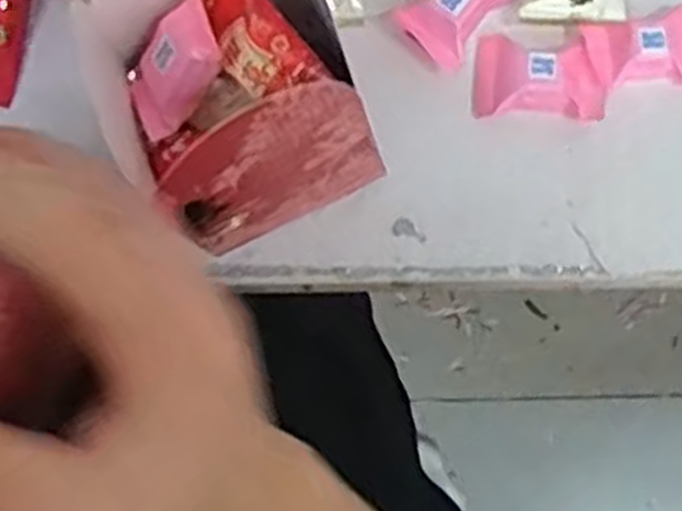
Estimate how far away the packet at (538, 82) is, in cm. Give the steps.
Edges: (472, 85), (605, 89)
Physical span ≈ 5.5 cm
Apparent span = √((605 − 472)² + (89 − 85)²) = 133 px
Focal length ≈ 940 px
Distance from the camera = focal length × physical span / apparent span = 940 × 5.5 / 133 = 38.9 cm
